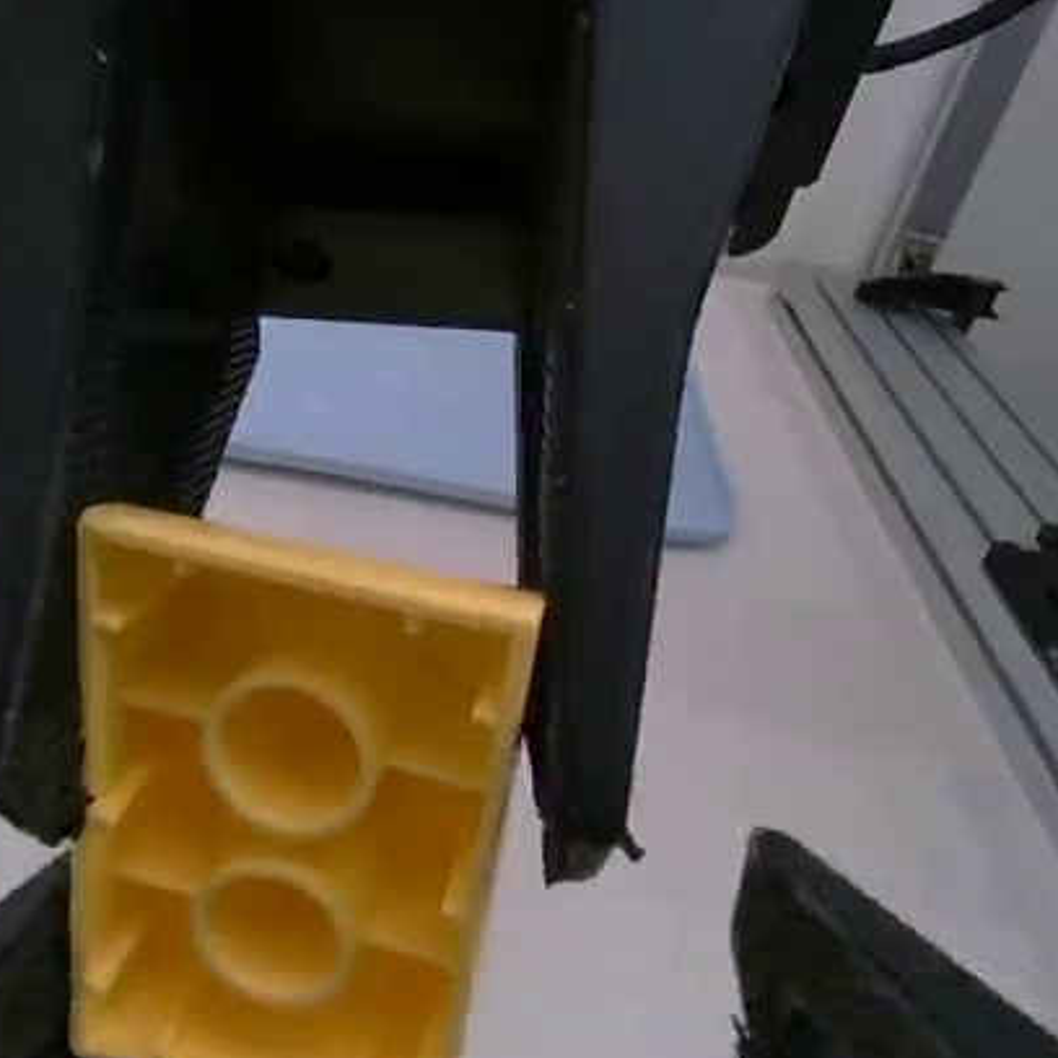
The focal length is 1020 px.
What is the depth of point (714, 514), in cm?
55.2
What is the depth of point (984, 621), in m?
0.50
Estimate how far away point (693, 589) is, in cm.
50.6
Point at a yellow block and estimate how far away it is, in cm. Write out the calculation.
Location: (281, 831)
Endpoints: (89, 794), (495, 869)
Span in pixels = √((495 − 89)² + (869 − 794)²) = 413 px
True span ≈ 3.0 cm
Depth = focal length × true span / span in pixels = 1020 × 3.0 / 413 = 7.4 cm
